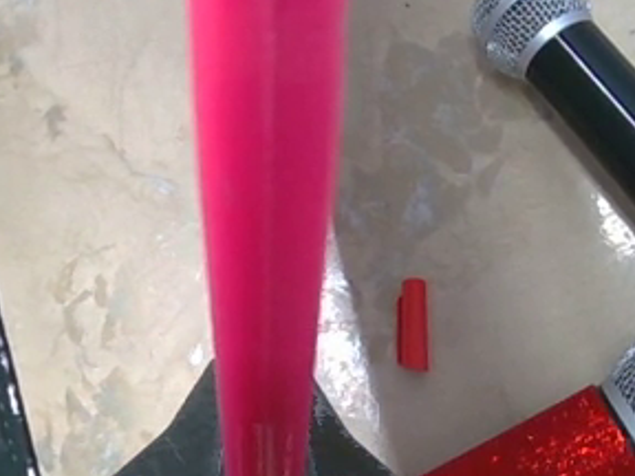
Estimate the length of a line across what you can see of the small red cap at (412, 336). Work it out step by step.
Physical span ~ 4.1 cm
Edges: (412, 278), (412, 371)
Span in pixels = 371 - 278 = 93 px
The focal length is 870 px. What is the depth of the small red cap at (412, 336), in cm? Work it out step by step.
Depth = focal length * physical span / span in pixels = 870 * 4.1 / 93 = 38.4 cm
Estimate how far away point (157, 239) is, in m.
0.459
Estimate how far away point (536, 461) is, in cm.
31.8
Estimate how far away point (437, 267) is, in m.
0.389
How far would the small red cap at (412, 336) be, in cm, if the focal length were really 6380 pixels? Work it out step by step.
Depth = focal length * physical span / span in pixels = 6380 * 4.1 / 93 = 281.3 cm
